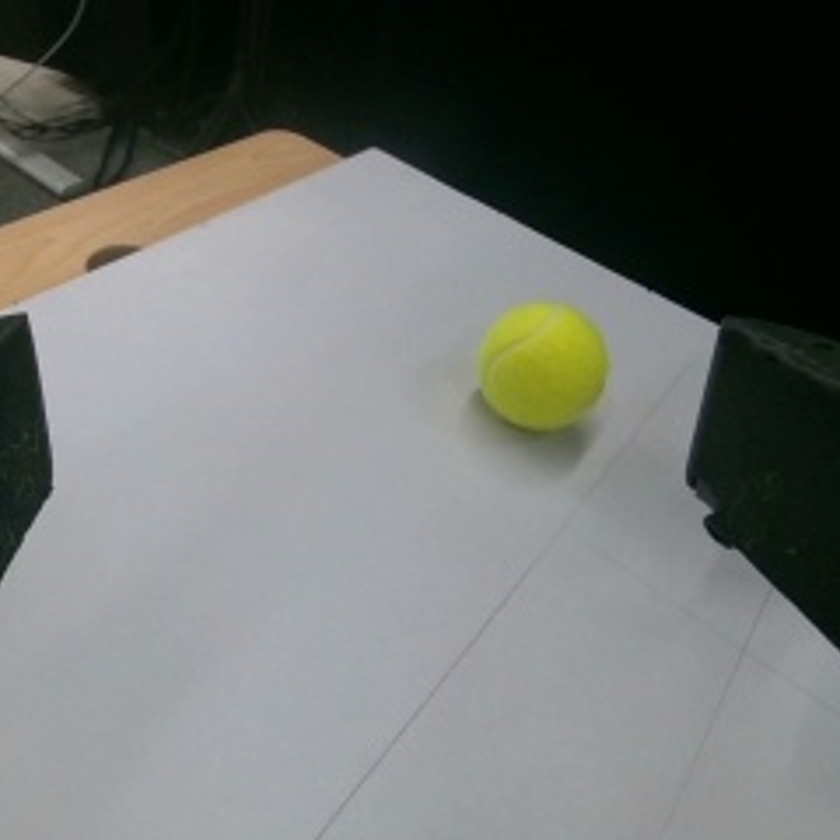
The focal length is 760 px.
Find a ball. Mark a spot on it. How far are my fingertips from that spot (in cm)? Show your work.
Where the fingertips would meet: pixel (354, 387), depth ~ 10.8 cm
Ball: pixel (544, 365), depth ~ 37.2 cm
Forward = object depth - fingertip depth = 37.2 - 10.8 = 26.4 cm
Right of the fingertips ~ 10.4 cm
Down from the fingertips ~ -2.2 cm
Distance = sqrt(forward**2 + right**2 + down**2) = sqrt(26.4**2 + 10.4**2 + (-2.2)**2) = 28.5 cm
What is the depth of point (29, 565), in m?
0.308
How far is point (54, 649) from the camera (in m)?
0.285
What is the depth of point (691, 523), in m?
0.386
